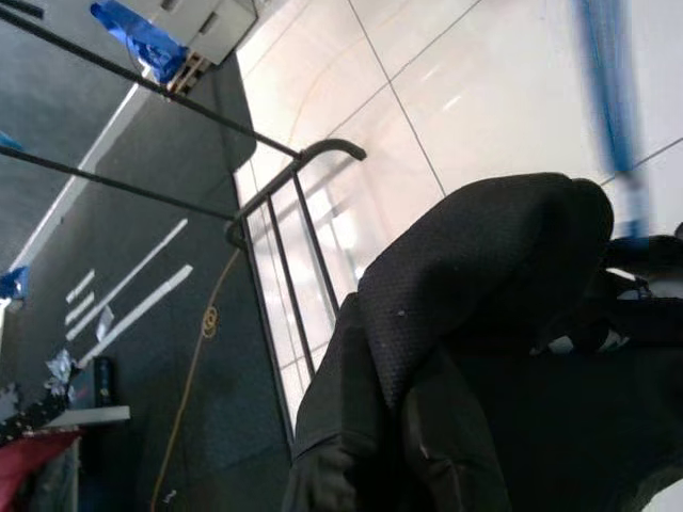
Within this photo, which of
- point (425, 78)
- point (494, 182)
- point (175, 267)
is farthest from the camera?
point (175, 267)

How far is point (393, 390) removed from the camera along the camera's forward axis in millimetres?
71

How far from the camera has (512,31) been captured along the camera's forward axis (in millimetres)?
910

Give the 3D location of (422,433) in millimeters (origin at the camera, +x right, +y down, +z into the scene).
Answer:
(11, 27, 64)

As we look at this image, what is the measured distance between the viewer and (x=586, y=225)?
107mm

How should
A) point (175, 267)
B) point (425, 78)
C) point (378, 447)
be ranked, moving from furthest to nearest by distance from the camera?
point (175, 267), point (425, 78), point (378, 447)

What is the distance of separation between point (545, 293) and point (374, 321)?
0.183 feet

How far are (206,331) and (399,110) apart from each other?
86.8cm

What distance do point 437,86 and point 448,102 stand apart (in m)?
0.06

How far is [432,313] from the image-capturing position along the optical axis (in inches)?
3.12

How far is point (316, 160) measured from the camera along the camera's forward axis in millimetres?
1217

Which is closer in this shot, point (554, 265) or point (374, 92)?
point (554, 265)

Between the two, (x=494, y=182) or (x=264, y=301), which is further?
(x=264, y=301)

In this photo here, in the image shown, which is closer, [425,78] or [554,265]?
[554,265]

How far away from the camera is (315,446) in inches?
2.57

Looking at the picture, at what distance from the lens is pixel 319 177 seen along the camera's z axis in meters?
1.19

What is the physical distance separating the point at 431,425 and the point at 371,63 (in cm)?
122.3

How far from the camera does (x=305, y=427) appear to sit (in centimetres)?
7.1

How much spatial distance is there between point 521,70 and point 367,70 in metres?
0.43

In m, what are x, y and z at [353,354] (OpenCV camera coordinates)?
(0.002, 0.018, 0.077)

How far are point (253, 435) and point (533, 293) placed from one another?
3.765 ft

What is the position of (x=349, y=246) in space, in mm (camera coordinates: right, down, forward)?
(10, -19, 1064)

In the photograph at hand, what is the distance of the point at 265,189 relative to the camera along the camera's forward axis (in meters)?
1.13
